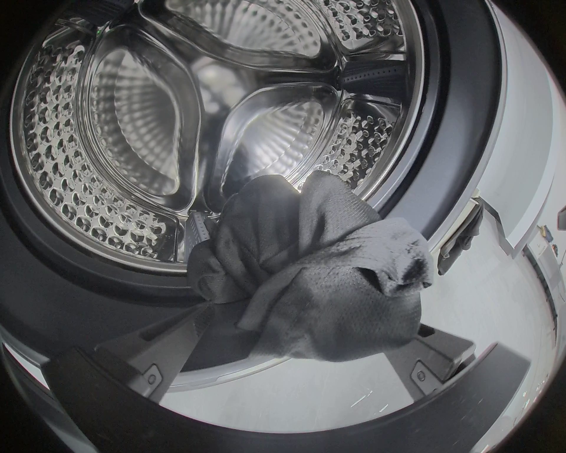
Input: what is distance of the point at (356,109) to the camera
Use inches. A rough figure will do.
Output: About 10 in.
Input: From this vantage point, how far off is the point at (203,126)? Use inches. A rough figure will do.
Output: Maybe 8 in.
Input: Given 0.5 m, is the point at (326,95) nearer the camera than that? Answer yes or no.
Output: Yes
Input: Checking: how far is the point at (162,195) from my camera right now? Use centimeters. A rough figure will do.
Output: Looks like 24 cm.
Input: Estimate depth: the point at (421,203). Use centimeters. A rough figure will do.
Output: Maybe 11 cm.
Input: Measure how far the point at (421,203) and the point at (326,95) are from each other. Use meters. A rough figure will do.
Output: Roughly 0.29 m.
